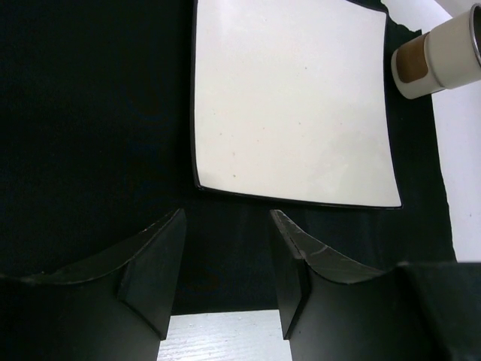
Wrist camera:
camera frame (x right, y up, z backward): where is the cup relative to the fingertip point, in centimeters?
(21.8, 15.5, -15.7)

